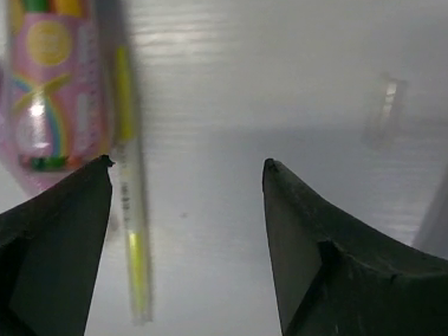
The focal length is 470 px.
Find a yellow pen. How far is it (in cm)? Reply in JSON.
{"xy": [128, 143], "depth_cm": 22.9}
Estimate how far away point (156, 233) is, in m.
0.24
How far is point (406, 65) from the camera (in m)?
0.21
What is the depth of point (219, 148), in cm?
22.8
